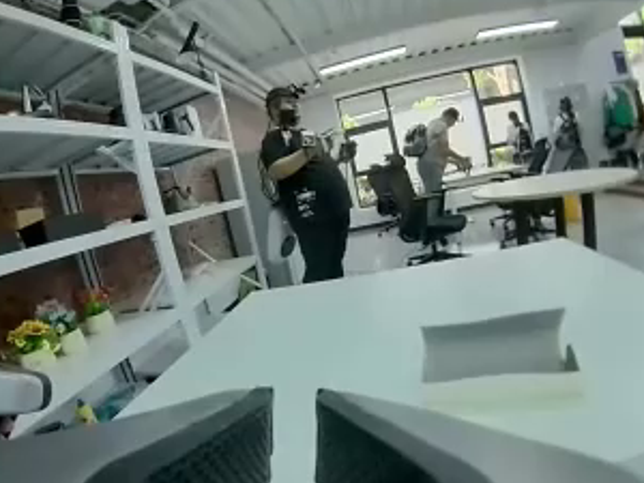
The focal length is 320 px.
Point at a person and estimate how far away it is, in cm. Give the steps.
Pixel: (303, 207)
Edge pixels: (277, 194), (338, 171)
Apparent size = √((338 - 277)² + (194 - 171)²) = 65 px
Actual size ≈ 39.9 cm
Distance = focal length · actual size / apparent size = 320 · 39.9 / 65 = 196.4 cm
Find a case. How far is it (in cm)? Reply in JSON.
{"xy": [503, 346], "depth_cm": 33.5}
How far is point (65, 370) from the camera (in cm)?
95.6
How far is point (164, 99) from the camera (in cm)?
215.8
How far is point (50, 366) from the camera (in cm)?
97.8
